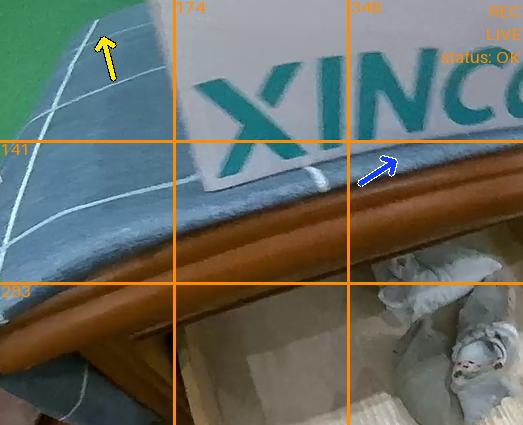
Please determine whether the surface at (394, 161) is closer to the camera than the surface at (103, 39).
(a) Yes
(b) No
(a)
